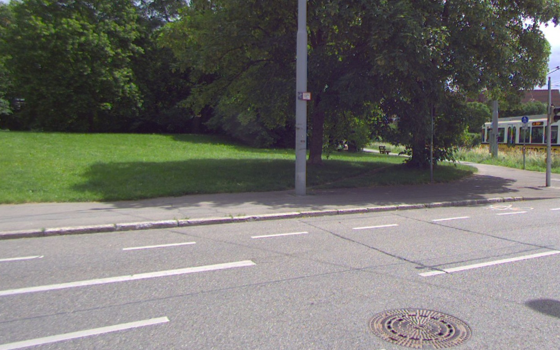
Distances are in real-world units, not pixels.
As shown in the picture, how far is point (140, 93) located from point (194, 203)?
97.5ft

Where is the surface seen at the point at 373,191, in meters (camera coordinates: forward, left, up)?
(12.51, -2.68, -0.46)

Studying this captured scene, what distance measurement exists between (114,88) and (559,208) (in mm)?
32904

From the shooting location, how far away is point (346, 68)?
14248mm

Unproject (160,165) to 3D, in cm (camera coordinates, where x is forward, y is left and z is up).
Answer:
(1666, 424, 34)

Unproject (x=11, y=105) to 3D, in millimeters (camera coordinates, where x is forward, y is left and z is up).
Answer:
(41826, 23375, 5964)

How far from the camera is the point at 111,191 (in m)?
11.7

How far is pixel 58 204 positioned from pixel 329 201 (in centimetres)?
584

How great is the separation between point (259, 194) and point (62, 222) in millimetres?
4667

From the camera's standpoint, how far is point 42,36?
33.7 meters

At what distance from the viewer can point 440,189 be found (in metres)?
13.0

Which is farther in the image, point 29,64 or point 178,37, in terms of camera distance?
point 29,64

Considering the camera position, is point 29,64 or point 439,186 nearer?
point 439,186

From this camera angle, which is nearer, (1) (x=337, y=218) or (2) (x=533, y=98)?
(1) (x=337, y=218)

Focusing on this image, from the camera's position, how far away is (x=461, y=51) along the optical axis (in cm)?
1263

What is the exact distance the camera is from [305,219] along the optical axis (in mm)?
8801

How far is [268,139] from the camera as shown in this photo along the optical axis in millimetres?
34510

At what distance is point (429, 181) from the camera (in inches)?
595

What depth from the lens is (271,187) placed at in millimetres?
13283

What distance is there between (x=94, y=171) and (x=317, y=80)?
7.84 meters

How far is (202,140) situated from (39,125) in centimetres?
1319

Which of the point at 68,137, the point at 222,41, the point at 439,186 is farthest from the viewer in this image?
the point at 68,137

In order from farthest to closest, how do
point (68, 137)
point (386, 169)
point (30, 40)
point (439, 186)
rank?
point (30, 40), point (68, 137), point (386, 169), point (439, 186)
